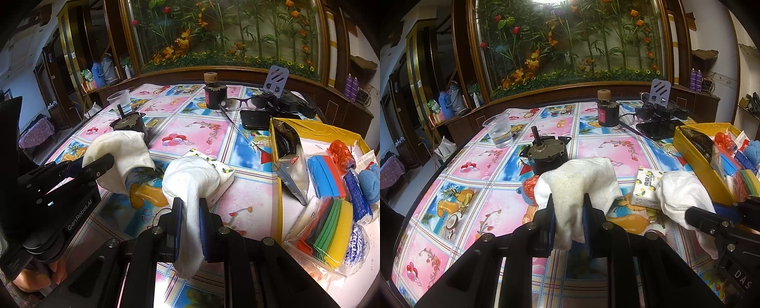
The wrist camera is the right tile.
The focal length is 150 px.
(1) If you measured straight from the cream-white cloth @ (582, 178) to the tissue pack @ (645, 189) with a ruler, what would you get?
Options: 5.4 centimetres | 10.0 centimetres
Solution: 10.0 centimetres
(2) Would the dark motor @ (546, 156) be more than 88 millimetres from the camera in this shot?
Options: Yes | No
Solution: Yes
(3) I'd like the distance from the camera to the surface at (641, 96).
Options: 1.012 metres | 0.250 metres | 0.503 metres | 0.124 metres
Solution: 0.503 metres
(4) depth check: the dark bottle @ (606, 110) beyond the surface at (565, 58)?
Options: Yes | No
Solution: No
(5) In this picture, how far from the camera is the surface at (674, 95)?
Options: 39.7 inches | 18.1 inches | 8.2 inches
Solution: 39.7 inches
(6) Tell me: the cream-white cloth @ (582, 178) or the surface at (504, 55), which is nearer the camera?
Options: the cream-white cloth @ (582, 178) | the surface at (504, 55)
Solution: the cream-white cloth @ (582, 178)
